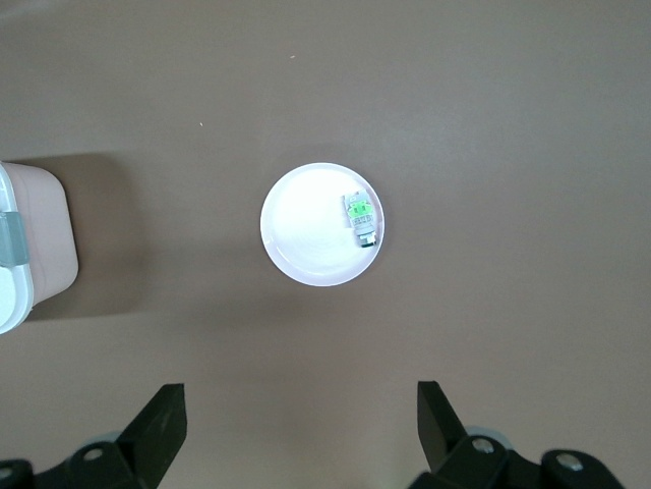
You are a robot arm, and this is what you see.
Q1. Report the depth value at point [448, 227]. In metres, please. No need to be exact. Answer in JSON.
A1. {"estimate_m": 0.60}

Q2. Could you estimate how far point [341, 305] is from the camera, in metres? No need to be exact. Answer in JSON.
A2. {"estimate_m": 0.62}

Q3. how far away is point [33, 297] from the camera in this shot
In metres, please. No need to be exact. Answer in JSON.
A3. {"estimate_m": 0.49}

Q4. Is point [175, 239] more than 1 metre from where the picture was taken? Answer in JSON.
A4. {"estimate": false}

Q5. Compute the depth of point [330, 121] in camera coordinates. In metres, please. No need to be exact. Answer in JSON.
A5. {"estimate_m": 0.58}

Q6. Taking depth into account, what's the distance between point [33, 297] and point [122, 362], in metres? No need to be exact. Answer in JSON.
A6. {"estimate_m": 0.21}

